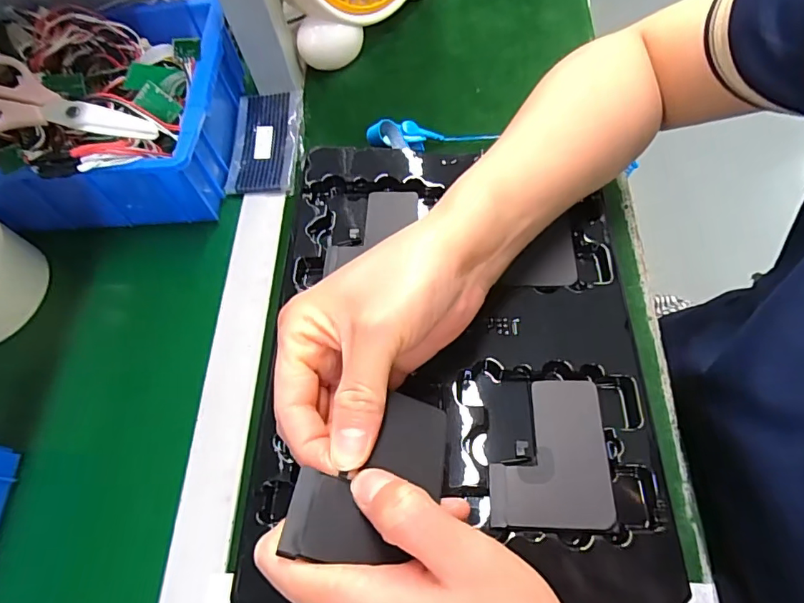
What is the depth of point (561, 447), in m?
0.25
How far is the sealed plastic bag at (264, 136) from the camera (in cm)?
47.0
